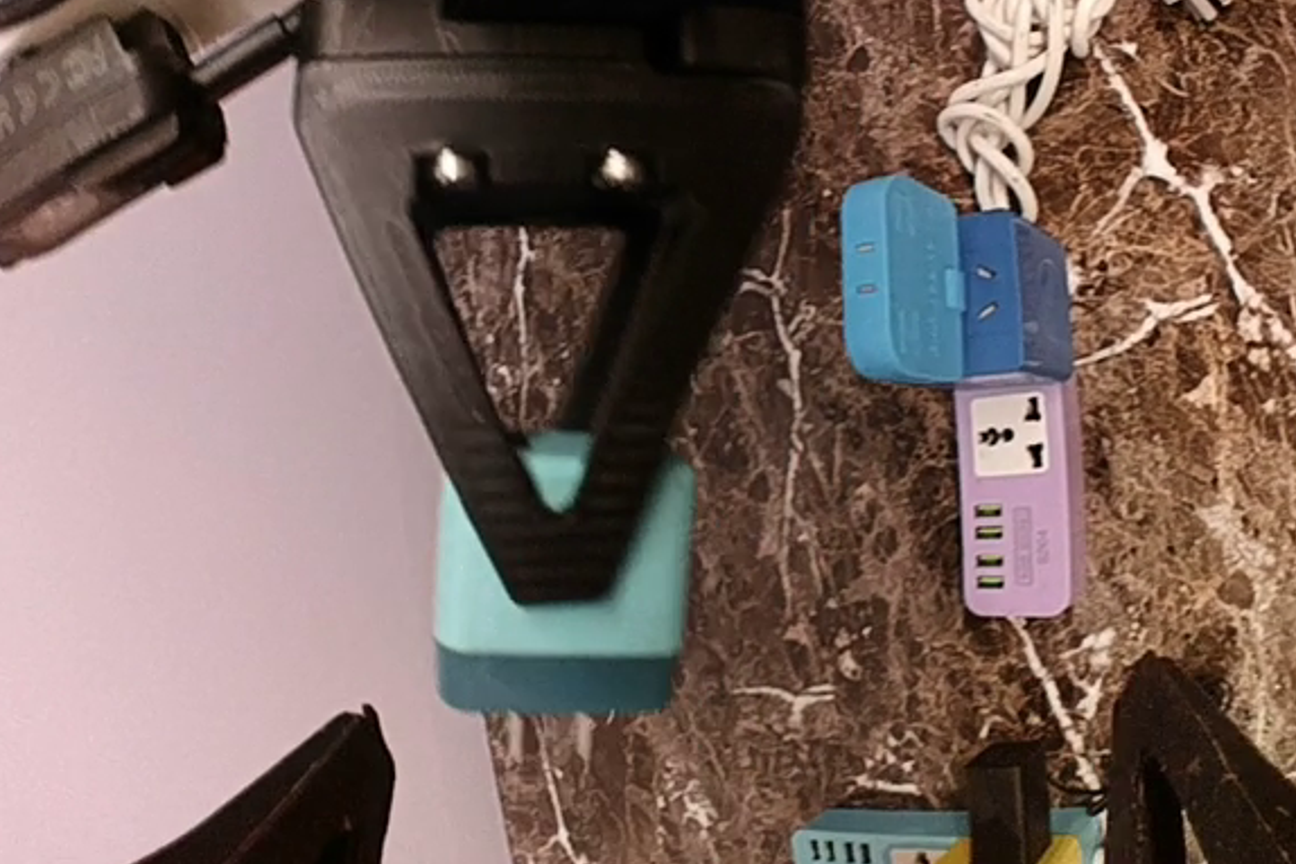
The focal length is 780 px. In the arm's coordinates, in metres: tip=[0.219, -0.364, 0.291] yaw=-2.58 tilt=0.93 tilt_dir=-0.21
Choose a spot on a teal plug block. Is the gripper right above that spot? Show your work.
Teal plug block: pixel (594, 657)
Where the gripper would land: (1138, 548)
Gap right in the image ~ -0.019 m
Gap up in the image ~ 0.012 m, ignoring height (the point only appears below the landing spot because of the viewpoint)
Image right, in the arm's axes = (cos(yaw), sin(yaw)) = (cos(-2.58), sin(-2.58)) = (-0.846, -0.533)
Image up, in the arm's axes = (-sin(yaw), cos(yaw)) = (0.533, -0.846)
Move = gap right * image right + gap up * image up = -0.019 * (-0.846, -0.533) + 0.012 * (0.533, -0.846) = (0.022, 0.000) m
New position = tip + move = (0.219, -0.364) + (0.022, 0.000) = (0.241, -0.364) m
Distance to move = sqrt(0.022**2 + 0.000**2) = 0.022 m
Lined up (within 0.02 m)? 0.022 >= 0.02, so no
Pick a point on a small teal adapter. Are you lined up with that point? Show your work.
Small teal adapter: pixel (956, 296)
Where the gripper would land: (1138, 548)
Gap right in the image ~ -0.037 m
Gap up in the image ~ 0.098 m
Image right, in the arm's axes = (cos(yaw), sin(yaw)) = (cos(-2.58), sin(-2.58)) = (-0.846, -0.533)
Image up, in the arm's axes = (-sin(yaw), cos(yaw)) = (0.533, -0.846)
Move = gap right * image right + gap up * image up = -0.037 * (-0.846, -0.533) + 0.098 * (0.533, -0.846) = (0.084, -0.063) m
New position = tip + move = (0.219, -0.364) + (0.084, -0.063) = (0.303, -0.427) m
Distance to move = sqrt(0.084**2 + (-0.063)**2) = 0.105 m
Lined up (within 0.02 m)? 0.105 >= 0.02, so no
